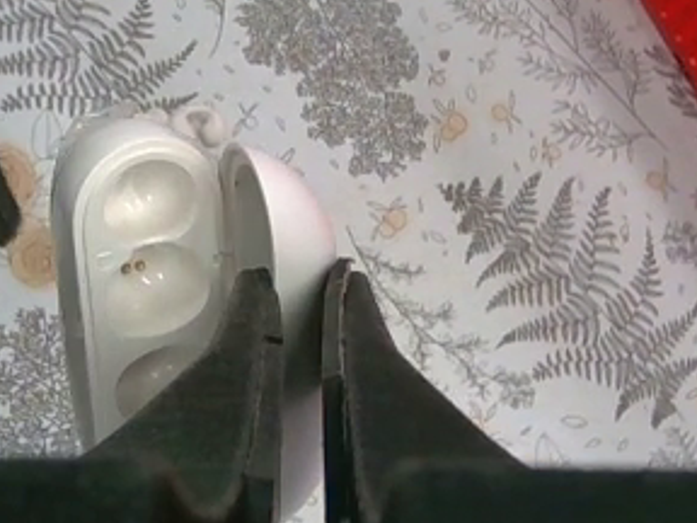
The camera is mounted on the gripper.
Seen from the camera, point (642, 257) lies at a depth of 0.487 m.
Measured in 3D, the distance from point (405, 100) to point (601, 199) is 0.112 m.
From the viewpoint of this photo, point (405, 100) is 0.481 m away.
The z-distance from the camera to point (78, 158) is 0.143 m.
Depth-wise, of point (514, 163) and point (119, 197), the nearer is point (119, 197).
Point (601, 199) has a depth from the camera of 0.489 m.
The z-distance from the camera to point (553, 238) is 0.481 m.
